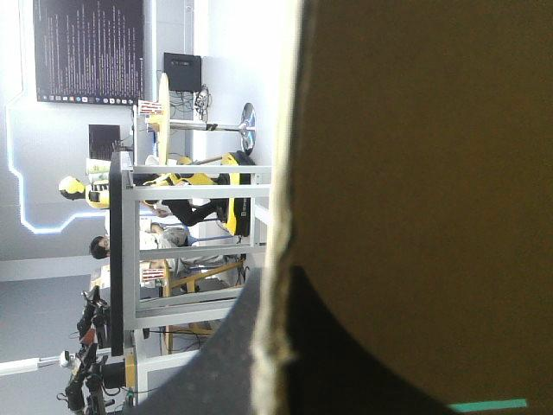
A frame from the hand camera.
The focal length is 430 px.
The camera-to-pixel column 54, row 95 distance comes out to 4.43 m.
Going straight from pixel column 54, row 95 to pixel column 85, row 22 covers 0.80 m.
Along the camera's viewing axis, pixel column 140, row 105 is 3.05 m out.
